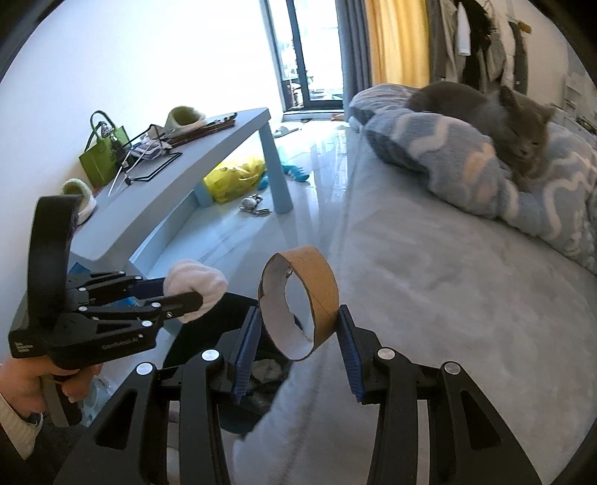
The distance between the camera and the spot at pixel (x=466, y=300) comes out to 158 millimeters.
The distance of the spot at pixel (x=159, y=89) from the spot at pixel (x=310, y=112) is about 1520 millimeters.
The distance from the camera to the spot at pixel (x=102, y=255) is 270 millimeters.
